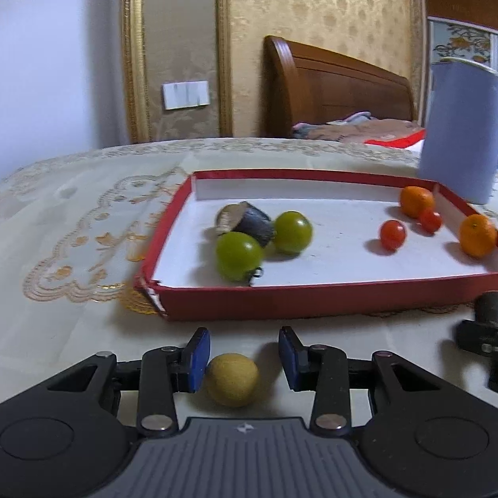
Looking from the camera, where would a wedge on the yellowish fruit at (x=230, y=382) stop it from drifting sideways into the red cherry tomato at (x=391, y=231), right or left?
right
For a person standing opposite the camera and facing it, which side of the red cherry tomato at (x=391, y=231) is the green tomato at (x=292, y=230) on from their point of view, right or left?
right
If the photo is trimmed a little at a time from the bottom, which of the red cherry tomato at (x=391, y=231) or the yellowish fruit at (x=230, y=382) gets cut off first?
the yellowish fruit
